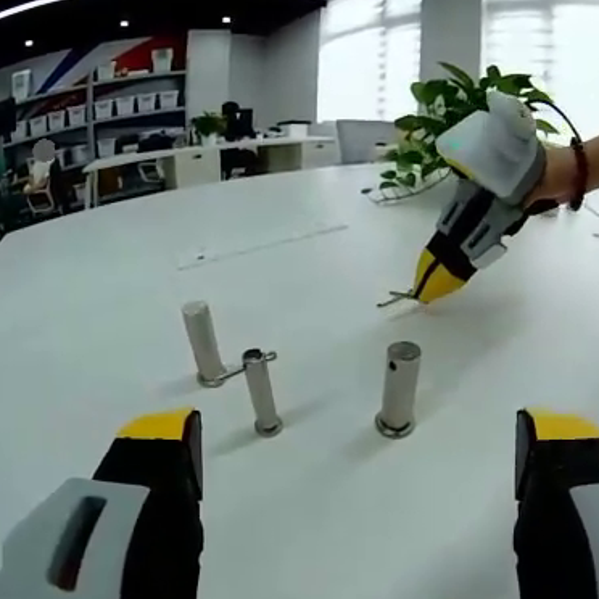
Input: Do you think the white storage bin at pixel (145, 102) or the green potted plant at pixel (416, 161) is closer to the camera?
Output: The green potted plant.
